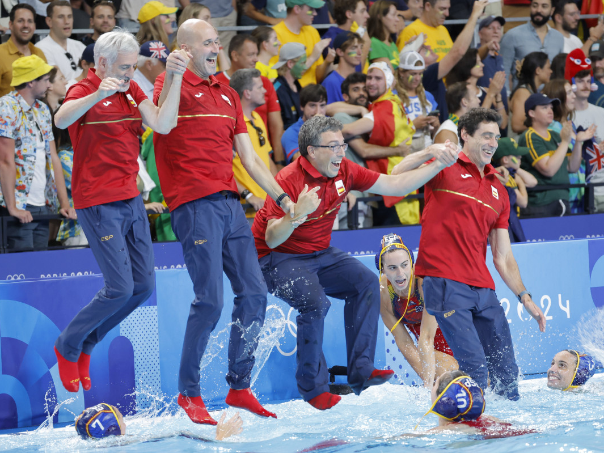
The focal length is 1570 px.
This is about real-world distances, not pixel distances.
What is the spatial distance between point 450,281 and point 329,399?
1.31m

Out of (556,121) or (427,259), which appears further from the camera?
(556,121)

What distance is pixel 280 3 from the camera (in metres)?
21.2

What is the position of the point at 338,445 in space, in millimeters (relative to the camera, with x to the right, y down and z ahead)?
(251, 1496, 10681)

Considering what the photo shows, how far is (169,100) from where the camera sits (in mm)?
10393

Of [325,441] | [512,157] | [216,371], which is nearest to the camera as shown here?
[325,441]

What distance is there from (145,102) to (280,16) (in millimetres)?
10832

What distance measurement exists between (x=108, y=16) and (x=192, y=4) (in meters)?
1.07

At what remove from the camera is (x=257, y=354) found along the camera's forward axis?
14013 mm

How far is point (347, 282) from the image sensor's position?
39.7 feet

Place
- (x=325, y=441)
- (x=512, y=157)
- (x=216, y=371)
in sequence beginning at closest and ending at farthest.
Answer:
1. (x=325, y=441)
2. (x=216, y=371)
3. (x=512, y=157)

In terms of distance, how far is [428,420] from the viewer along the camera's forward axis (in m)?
12.0

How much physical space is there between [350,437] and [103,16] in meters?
8.42

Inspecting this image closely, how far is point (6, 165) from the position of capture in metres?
15.3

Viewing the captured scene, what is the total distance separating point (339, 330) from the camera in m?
14.9

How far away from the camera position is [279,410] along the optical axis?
1335 cm

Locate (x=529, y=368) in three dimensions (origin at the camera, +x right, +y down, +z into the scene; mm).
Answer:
(2244, 1405, 15475)

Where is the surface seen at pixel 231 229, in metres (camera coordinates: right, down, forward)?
(-0.51, 0.02, 11.23)

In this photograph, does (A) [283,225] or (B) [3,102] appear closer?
(A) [283,225]

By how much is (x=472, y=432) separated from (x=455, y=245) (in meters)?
2.59

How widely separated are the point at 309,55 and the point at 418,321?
24.1ft

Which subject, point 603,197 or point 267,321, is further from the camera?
point 603,197

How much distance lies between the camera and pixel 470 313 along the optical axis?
12.1 m
